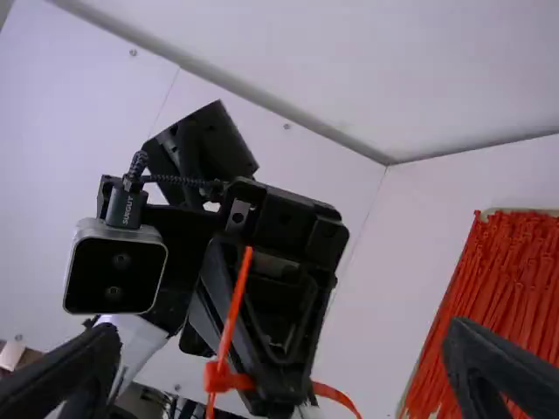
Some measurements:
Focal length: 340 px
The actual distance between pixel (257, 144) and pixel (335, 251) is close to 74.4 cm.
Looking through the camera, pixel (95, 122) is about 81.7 cm away.
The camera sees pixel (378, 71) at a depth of 57.1 cm.
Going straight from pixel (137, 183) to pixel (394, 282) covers 63.2 cm.
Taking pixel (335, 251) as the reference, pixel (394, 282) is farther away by 51.9 cm.
